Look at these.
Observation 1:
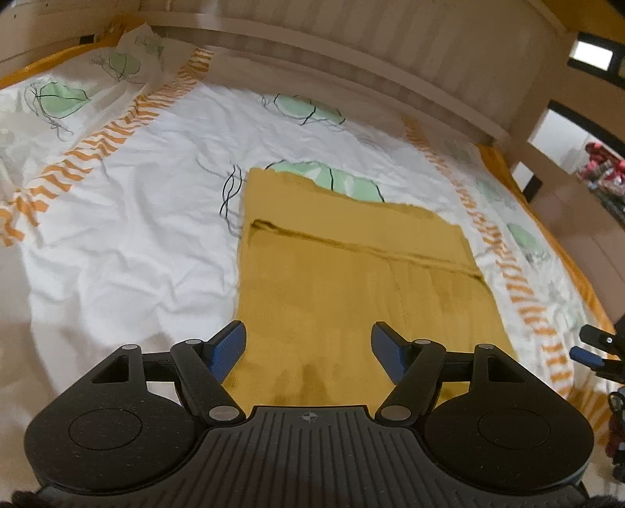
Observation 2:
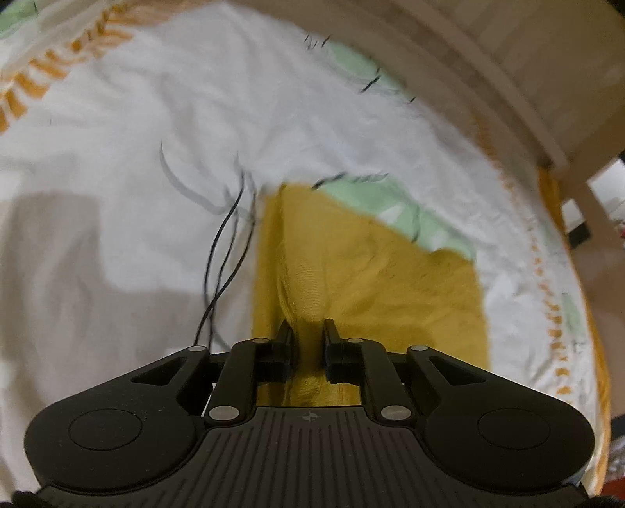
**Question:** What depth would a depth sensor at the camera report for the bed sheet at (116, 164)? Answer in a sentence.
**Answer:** The camera sees the bed sheet at (116, 164) at a depth of 154mm.

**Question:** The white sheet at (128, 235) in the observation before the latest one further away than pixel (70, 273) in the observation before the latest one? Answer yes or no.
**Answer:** yes

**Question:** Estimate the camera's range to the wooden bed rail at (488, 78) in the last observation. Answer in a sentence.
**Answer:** The camera sees the wooden bed rail at (488, 78) in the last observation at a depth of 662mm.

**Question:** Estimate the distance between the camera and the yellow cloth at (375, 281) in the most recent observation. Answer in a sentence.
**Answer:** From the lens, the yellow cloth at (375, 281) in the most recent observation is about 180mm away.

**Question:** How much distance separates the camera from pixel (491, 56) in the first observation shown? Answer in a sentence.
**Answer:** From where the picture was taken, pixel (491, 56) in the first observation shown is about 836mm away.

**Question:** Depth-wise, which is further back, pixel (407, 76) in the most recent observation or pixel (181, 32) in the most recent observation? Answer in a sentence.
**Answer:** Looking at pixel (407, 76) in the most recent observation and pixel (181, 32) in the most recent observation, the one further back is pixel (407, 76) in the most recent observation.

